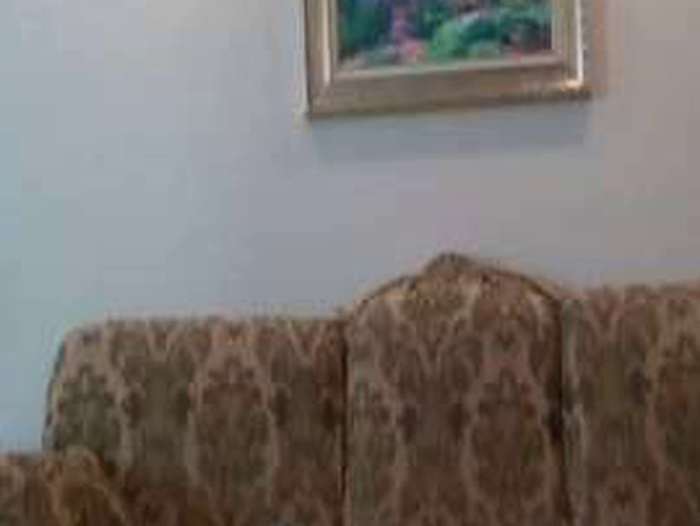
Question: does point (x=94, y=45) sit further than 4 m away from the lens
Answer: No

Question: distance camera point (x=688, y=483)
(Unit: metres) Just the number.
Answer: 1.83

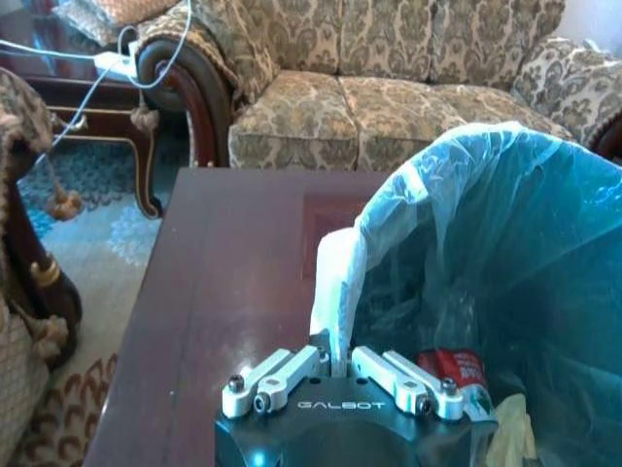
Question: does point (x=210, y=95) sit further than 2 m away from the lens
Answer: No

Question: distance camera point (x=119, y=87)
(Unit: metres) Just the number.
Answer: 1.20

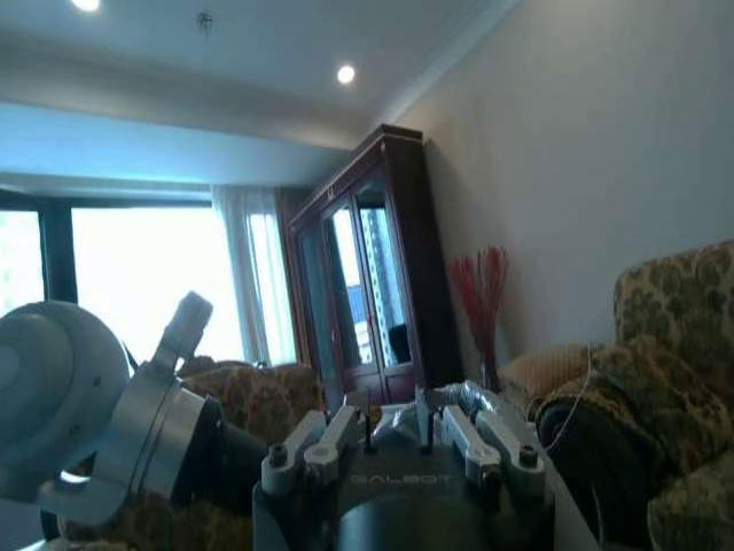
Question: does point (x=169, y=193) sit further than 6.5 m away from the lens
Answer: No

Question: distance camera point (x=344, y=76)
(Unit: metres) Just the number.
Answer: 2.84

